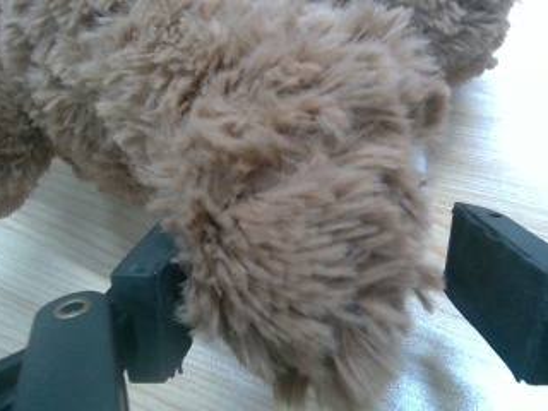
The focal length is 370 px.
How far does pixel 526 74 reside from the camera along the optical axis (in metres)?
0.199

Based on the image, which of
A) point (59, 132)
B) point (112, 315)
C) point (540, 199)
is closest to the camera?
point (112, 315)

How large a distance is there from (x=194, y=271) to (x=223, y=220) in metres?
0.012

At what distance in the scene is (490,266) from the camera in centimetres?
7.9

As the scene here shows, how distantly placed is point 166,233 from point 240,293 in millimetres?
26

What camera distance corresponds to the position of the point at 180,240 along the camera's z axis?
0.076m

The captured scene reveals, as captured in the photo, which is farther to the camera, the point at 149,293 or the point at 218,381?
the point at 218,381

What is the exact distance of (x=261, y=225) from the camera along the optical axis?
0.230ft

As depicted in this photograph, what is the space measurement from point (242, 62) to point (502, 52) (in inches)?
8.38

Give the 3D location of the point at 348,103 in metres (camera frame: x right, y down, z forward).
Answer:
(0.015, -0.020, 0.073)

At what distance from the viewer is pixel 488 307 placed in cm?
8.0

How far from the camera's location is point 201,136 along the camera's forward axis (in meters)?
0.075

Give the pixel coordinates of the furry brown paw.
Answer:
(303, 213)

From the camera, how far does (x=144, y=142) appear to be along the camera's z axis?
0.086 meters

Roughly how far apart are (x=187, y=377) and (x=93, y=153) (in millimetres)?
82

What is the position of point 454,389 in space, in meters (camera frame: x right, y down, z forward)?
(0.055, 0.056, 0.110)

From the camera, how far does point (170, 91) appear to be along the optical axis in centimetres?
8.2

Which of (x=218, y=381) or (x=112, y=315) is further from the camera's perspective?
(x=218, y=381)
